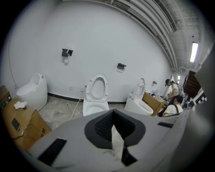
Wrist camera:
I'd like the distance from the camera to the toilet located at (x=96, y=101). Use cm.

74.1 cm

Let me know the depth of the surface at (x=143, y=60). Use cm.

121.4 cm

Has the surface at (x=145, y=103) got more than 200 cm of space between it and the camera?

no

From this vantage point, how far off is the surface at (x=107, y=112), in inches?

3.5 in

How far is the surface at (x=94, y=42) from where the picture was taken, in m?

0.753 m

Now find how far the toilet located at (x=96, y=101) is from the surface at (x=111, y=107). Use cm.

71.3 cm

